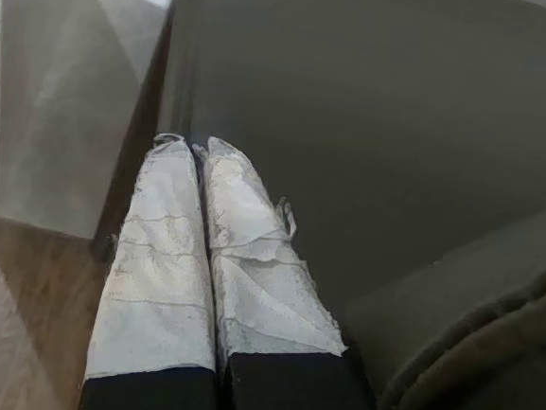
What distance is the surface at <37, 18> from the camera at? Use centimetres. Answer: 81 cm
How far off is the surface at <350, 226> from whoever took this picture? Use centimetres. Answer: 30 cm
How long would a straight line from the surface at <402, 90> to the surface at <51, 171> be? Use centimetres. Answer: 70 cm
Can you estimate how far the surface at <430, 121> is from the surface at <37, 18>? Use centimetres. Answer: 64 cm
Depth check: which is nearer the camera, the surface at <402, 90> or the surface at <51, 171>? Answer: The surface at <402, 90>
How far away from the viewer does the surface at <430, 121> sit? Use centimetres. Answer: 36 cm
